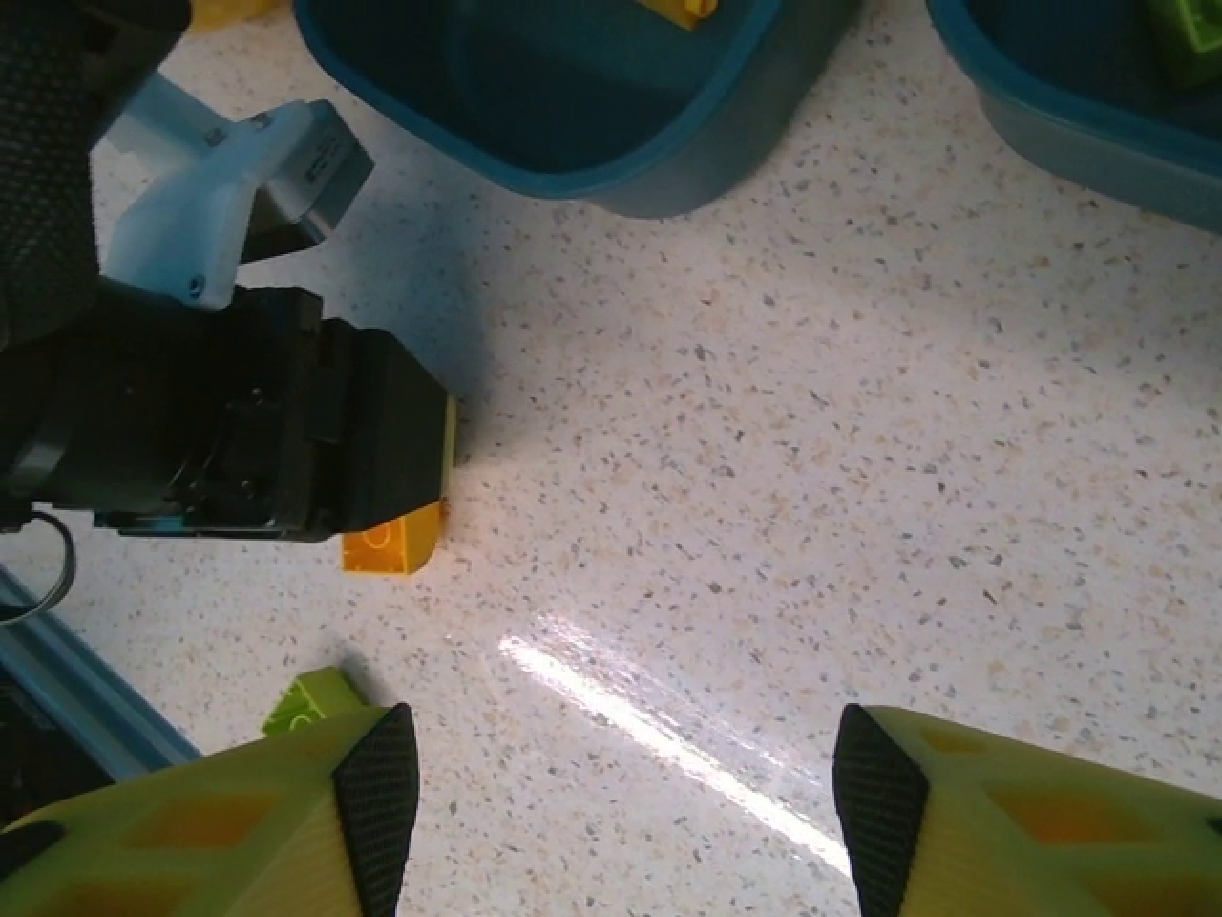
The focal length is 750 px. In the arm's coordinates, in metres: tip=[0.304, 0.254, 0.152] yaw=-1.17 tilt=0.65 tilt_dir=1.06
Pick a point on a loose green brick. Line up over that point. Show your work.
Loose green brick: pixel (316, 702)
Where the gripper would land: (827, 598)
Gap right in the picture ≈ -0.187 m
Gap up in the picture ≈ -0.046 m
Picture right, in the arm's axes = (cos(yaw), sin(yaw)) = (cos(-1.17), sin(-1.17)) = (0.390, -0.921)
Picture up, in the arm's axes = (-sin(yaw), cos(yaw)) = (0.921, 0.390)
Move = gap right × picture right + gap up × picture up = -0.187 × (0.390, -0.921) + (-0.046) × (0.921, 0.390) = (-0.115, 0.154) m
Goal = tip + move = (0.304, 0.254) + (-0.115, 0.154) = (0.189, 0.408) m
Length of the move = √((-0.115)² + 0.154²) = 0.192 m
Already lined up (within 0.02 m)? 0.192 ≥ 0.02, so no
